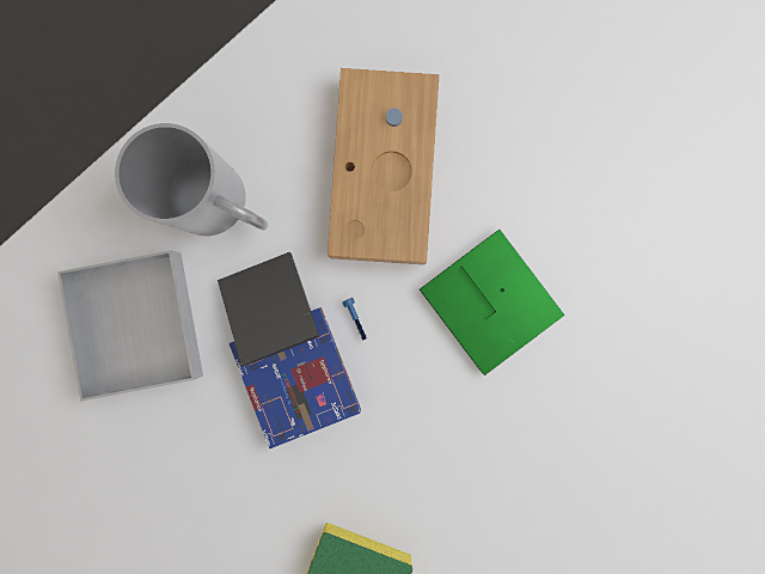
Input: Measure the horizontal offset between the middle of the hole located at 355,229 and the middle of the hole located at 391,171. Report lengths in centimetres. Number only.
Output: 6.2
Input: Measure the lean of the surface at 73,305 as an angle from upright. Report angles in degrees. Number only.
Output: 1
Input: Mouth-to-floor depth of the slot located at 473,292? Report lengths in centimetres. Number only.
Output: 0.4
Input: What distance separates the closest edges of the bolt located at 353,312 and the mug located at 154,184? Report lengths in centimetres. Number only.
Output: 9.7
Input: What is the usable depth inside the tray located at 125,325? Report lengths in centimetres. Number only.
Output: 2.4
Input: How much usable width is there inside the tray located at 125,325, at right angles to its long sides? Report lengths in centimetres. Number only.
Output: 10.0
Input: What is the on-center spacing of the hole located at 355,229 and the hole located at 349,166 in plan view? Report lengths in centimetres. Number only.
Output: 5.7
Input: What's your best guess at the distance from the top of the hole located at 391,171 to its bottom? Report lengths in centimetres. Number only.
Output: 0.5
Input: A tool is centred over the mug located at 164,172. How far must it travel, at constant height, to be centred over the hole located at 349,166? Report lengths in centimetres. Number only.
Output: 14.1
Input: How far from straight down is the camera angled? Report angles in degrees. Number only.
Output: 1
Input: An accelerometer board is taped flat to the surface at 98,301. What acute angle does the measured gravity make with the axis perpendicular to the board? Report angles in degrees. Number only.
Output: 0
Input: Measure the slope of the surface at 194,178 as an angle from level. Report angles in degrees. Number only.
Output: 0
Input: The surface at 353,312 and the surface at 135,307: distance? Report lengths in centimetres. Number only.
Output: 20.7
